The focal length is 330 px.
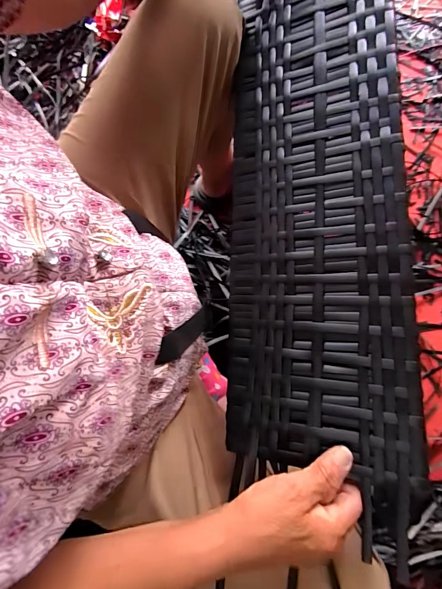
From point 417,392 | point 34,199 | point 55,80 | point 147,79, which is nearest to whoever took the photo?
point 34,199

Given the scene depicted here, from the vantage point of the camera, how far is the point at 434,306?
83.1 centimetres

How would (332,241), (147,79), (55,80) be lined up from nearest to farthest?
(332,241), (147,79), (55,80)

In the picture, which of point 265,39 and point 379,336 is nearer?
point 379,336

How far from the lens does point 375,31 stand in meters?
0.326

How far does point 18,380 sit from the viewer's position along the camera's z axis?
7.11 inches

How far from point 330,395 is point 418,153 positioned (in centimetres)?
82.6

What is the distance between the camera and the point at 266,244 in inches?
14.57

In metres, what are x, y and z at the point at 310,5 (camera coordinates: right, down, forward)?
(0.109, -0.352, 0.361)

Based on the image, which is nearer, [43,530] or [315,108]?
[43,530]

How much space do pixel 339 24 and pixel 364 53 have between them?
5.2 centimetres

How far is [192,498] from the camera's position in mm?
374

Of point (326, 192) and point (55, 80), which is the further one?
point (55, 80)

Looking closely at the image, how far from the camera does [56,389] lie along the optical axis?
0.193 m

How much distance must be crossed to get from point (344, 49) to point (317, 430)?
40.5cm

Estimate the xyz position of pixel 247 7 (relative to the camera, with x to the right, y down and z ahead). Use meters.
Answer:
(0.036, -0.388, 0.402)

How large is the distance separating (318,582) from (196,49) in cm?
59.4

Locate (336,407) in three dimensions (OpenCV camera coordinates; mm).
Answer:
(110, 103, 332)

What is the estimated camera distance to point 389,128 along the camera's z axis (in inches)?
12.48

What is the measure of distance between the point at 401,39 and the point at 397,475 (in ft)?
3.674

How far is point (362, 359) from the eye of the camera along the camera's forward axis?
0.322 metres

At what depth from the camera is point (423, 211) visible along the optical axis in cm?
83.9

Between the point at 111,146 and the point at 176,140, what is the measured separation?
0.272ft
